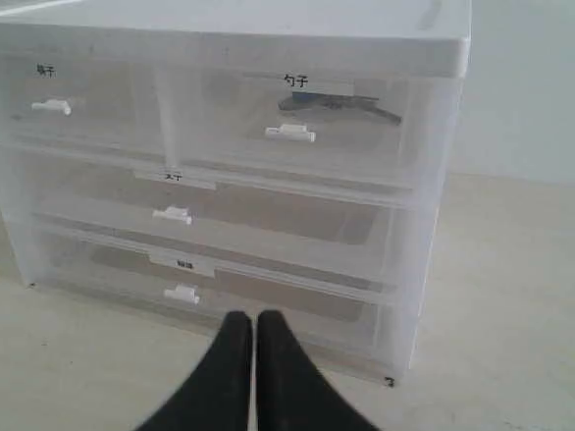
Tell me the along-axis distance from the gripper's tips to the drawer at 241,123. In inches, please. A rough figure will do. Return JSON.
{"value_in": 8}

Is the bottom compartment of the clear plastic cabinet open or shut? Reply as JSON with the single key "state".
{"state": "shut"}

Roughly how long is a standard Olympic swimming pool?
50 metres

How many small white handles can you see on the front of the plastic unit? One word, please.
Four

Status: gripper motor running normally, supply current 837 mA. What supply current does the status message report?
837 mA

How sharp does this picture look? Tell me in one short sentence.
The picture looks somewhat soft, with little fine detail.

